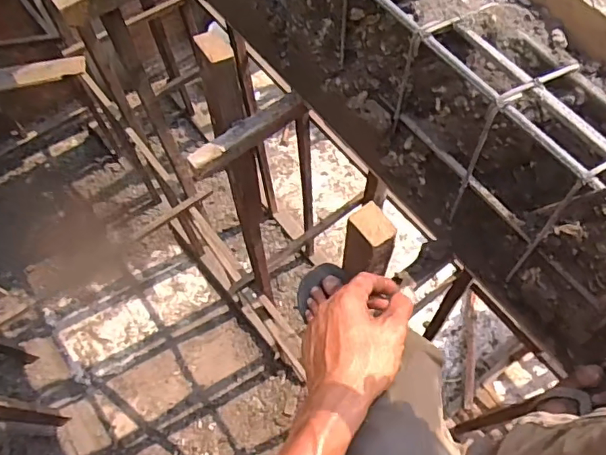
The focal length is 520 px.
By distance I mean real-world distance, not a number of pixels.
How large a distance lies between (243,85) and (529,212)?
2.111 meters

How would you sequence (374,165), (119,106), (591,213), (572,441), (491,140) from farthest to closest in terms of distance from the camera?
(119,106)
(374,165)
(491,140)
(591,213)
(572,441)

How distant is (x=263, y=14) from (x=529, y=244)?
0.675 metres

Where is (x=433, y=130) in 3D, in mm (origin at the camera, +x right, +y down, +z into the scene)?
(219, -161, 861)

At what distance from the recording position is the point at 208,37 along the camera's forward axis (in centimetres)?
96.4

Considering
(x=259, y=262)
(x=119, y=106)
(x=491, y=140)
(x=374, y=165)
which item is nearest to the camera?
(x=491, y=140)

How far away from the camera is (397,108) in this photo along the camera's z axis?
880mm

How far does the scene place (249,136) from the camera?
1.115 metres

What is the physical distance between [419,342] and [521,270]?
463 mm

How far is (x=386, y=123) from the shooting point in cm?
89.5

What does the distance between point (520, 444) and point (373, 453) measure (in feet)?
1.402

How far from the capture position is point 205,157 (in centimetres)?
106.9

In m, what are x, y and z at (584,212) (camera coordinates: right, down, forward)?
(0.407, -0.021, 0.729)

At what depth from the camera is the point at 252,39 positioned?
1152 mm

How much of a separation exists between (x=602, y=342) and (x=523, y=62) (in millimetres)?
444

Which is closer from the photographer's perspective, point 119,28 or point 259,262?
point 119,28

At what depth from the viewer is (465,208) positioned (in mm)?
904

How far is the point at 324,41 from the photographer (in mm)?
941

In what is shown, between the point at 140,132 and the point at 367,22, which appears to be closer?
the point at 367,22

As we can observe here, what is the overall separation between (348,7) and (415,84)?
0.532 ft

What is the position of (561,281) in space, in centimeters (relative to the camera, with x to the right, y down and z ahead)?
(40.0, 8.4, 78.3)

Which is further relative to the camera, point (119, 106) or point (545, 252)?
point (119, 106)

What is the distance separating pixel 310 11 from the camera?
91.9cm
